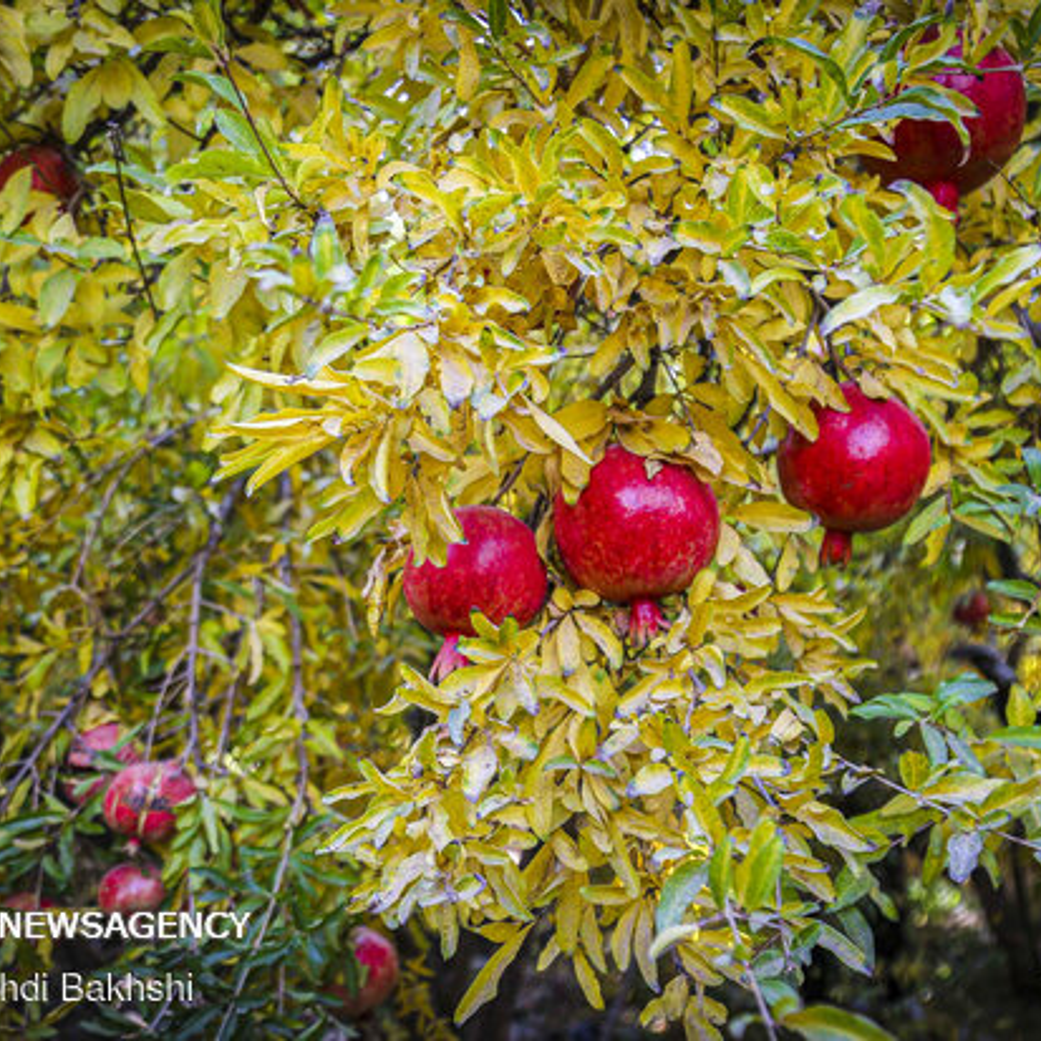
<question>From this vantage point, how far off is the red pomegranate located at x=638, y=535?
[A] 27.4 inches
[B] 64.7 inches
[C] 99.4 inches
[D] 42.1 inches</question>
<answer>A</answer>
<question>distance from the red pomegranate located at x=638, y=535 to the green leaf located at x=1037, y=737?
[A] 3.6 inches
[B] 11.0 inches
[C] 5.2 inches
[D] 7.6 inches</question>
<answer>B</answer>
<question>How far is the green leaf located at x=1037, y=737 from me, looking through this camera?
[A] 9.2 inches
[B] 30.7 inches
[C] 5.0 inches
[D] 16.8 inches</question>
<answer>B</answer>
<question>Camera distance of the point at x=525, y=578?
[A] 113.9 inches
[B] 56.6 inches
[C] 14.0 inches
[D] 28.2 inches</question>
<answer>D</answer>
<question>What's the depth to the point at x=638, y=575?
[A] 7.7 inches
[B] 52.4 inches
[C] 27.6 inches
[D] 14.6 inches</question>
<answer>C</answer>
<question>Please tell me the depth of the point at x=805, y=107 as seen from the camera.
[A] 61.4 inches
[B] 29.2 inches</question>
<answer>B</answer>
